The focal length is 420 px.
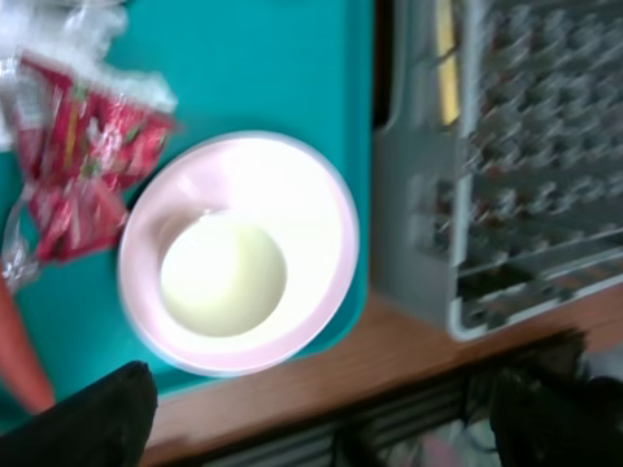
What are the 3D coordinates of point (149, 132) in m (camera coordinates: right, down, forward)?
(-0.088, -0.055, 0.233)

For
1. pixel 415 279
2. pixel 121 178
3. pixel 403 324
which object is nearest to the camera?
pixel 121 178

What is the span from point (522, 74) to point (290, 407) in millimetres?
401

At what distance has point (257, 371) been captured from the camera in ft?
1.155

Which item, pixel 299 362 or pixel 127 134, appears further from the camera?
pixel 299 362

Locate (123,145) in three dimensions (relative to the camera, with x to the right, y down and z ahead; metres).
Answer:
(-0.100, -0.047, 0.227)

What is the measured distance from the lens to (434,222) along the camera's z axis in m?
0.330

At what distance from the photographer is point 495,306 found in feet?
1.255

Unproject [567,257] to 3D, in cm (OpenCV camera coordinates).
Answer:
(30.0, 2.8, 48.1)

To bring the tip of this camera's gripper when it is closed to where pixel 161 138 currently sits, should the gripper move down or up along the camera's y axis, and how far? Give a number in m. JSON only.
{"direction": "up", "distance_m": 0.089}

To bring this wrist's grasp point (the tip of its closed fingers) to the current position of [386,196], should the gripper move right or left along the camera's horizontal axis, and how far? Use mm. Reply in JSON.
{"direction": "right", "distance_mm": 63}

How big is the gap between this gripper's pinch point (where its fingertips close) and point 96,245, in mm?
226

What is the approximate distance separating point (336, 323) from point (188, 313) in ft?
0.450

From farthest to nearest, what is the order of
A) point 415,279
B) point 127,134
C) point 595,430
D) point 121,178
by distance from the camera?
point 415,279 → point 121,178 → point 127,134 → point 595,430

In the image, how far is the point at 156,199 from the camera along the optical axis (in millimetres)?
287

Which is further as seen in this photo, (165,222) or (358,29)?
(358,29)

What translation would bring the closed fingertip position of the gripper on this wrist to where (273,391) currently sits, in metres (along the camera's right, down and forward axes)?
(-0.036, 0.108, 0.286)

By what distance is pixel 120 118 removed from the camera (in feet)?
0.707

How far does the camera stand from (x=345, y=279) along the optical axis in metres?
0.368

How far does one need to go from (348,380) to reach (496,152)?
27.7cm

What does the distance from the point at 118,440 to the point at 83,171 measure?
0.613 ft

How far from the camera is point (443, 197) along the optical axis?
0.319 m

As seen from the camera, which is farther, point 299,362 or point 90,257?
point 299,362

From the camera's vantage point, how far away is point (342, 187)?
1.131 ft

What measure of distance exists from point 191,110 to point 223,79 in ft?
0.106

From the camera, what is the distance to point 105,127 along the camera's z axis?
0.215 m

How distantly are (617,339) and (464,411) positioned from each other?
1.202 feet
